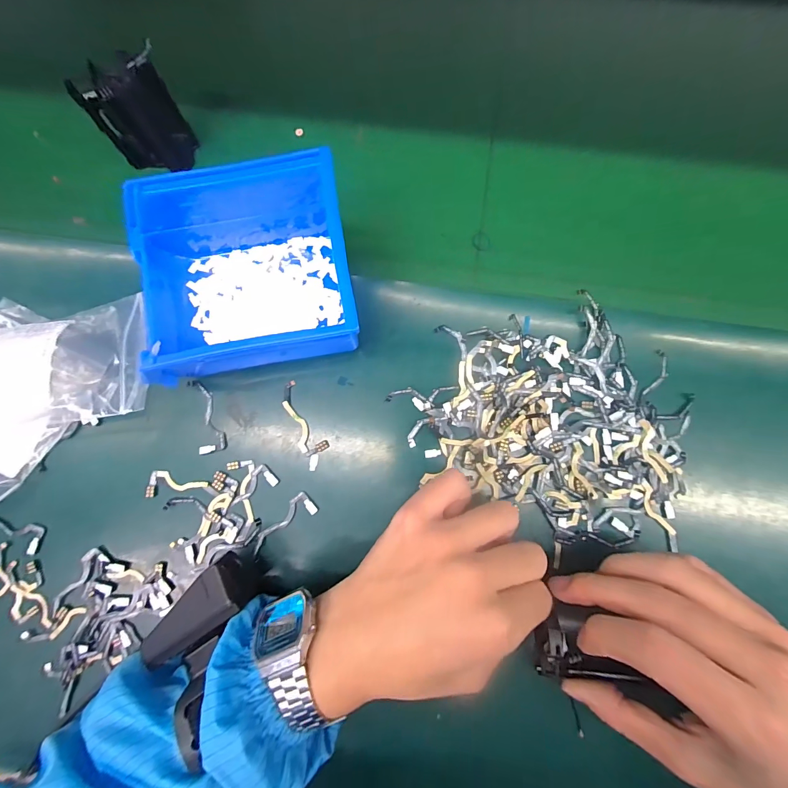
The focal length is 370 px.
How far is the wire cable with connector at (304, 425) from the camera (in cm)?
25.9
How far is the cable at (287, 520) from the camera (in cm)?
25.2
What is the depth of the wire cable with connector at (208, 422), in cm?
26.3
